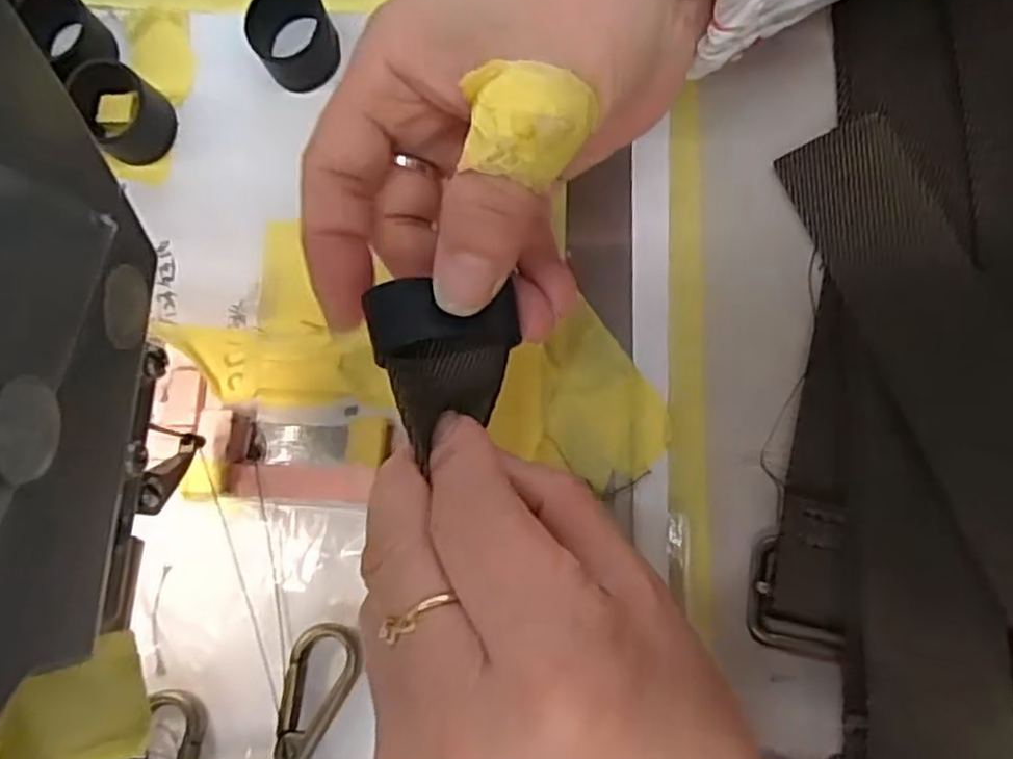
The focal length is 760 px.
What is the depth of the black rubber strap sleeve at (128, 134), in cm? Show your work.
Edges: (92, 60), (158, 162)
True size: about 4.0 cm
Apparent size = sqrt((158 - 92)^2 + (162 - 60)^2) = 121 px
Depth = focal length * true size / apparent size = 760 * 4.0 / 121 = 25.1 cm
